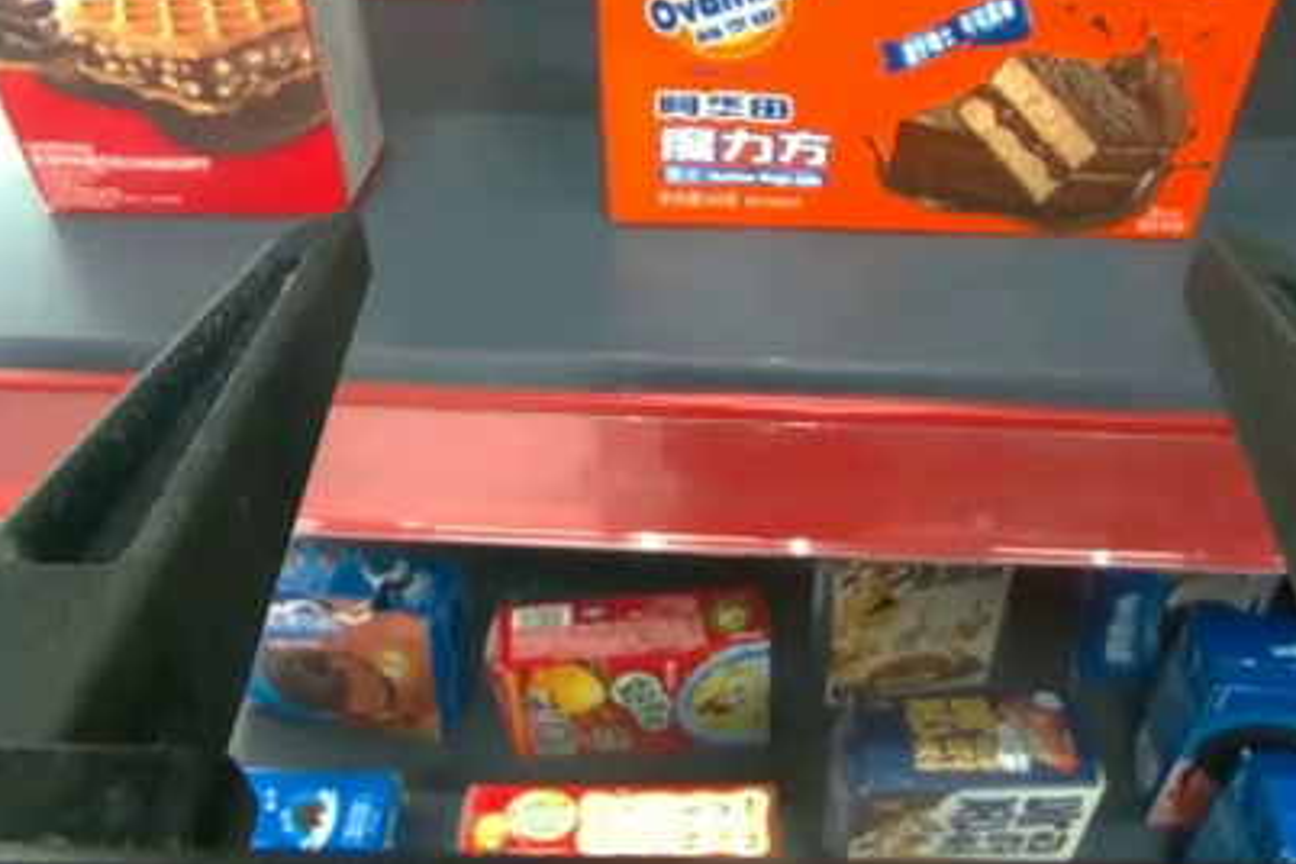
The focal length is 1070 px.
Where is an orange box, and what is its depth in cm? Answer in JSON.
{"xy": [933, 40], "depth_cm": 27.1}
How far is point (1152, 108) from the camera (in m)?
0.280
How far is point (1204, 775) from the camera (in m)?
0.522
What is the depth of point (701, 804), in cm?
50.5
